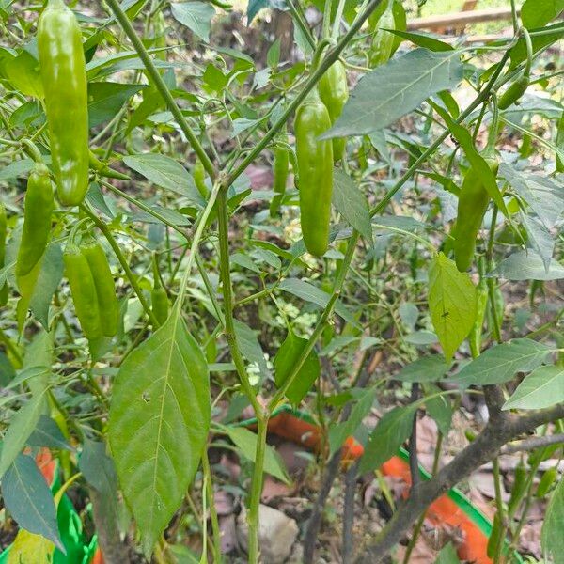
The direct distance between the hanging pepper pod at (315, 173) and the green leaf at (160, 423) works out to 14 cm.
Measured from the camera, the farther of the green stem at (122, 263) and the green leaf at (160, 423) is the green stem.
Looking through the camera, the small stone at (270, 534) is about 84 cm away.
